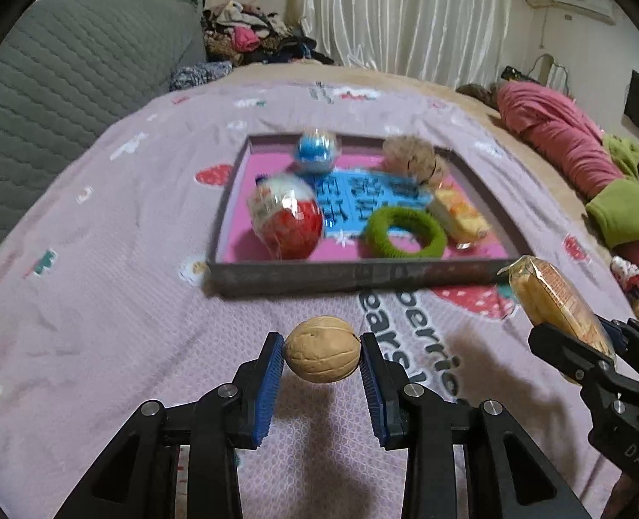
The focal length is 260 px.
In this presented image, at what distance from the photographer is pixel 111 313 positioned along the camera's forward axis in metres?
0.161

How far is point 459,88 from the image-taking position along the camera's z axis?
1.303 m

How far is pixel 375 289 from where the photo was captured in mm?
207

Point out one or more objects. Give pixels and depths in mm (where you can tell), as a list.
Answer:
- blue mat (362, 201): 278 mm
- green ring (407, 233)
- walnut (321, 349): 102 mm
- blue-and-white egg toy (316, 152): 277 mm
- grey tray (311, 278): 191 mm
- grey quilted cushion (70, 85)

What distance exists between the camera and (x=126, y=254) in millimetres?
204

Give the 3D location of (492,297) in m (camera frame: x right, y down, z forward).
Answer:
(0.160, 0.033, 0.205)

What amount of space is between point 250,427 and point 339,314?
13.2 centimetres

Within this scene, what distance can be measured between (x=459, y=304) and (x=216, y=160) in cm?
33.5

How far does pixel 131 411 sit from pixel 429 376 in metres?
0.197

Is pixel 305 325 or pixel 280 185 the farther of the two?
pixel 280 185

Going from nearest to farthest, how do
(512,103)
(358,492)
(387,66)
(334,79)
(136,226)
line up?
(358,492) → (136,226) → (512,103) → (334,79) → (387,66)

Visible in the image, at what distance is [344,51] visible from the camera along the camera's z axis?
1762mm

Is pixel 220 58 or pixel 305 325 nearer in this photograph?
pixel 305 325

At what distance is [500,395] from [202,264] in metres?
0.254

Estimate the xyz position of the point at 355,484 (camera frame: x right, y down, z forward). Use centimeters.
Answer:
(1.9, 12.1, 10.4)

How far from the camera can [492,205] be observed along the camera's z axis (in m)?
0.275

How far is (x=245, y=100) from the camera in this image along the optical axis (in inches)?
20.06

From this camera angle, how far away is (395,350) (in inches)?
6.66
